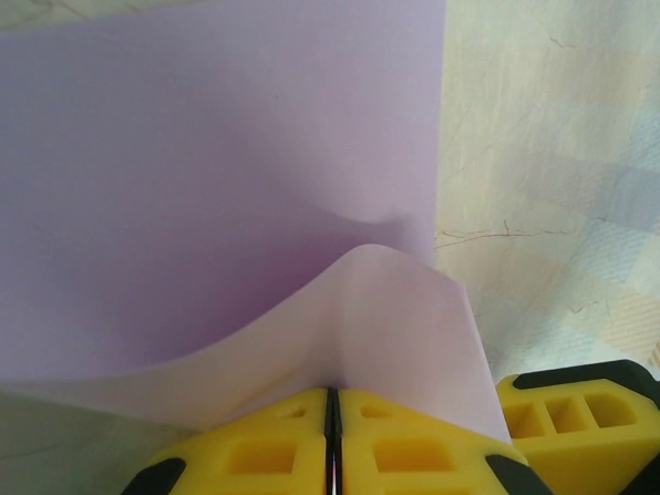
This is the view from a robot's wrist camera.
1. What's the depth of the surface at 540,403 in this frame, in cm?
12.3cm
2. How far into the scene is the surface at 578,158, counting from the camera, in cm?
15.1cm
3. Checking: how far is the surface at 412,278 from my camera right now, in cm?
9.7cm
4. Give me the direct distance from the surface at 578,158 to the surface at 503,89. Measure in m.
0.066m
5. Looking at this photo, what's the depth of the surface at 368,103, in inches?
3.0in
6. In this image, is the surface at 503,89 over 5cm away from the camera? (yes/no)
yes
